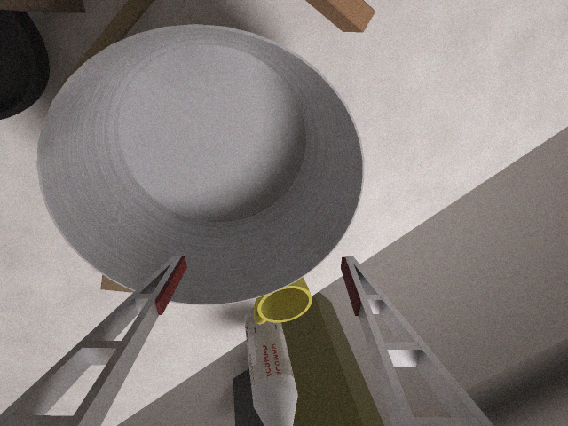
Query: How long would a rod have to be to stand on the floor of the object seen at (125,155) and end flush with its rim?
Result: 11.7 cm.
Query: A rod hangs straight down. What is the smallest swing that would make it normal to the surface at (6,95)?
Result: 0 degrees.
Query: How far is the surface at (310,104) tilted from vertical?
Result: 10 degrees.
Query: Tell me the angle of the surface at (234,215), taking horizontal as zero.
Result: 1 degree.
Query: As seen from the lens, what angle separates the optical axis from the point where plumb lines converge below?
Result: 36 degrees.
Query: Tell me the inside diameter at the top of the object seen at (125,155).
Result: 21.7 cm.
